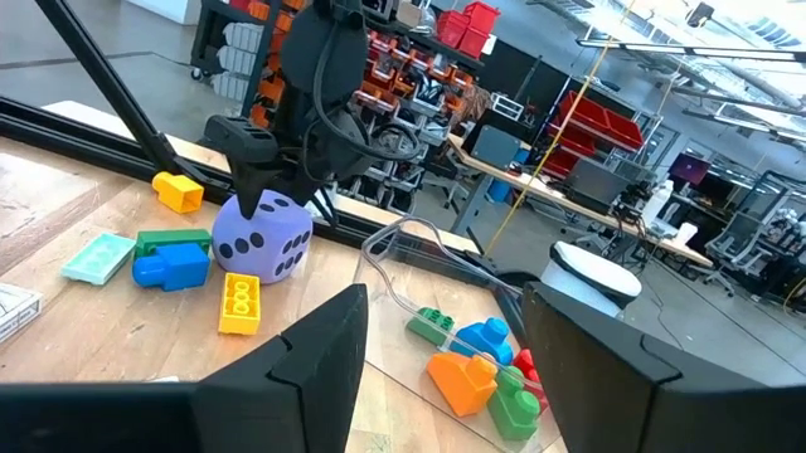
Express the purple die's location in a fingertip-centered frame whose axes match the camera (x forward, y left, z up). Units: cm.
[30.5, 15.8, 0.3]
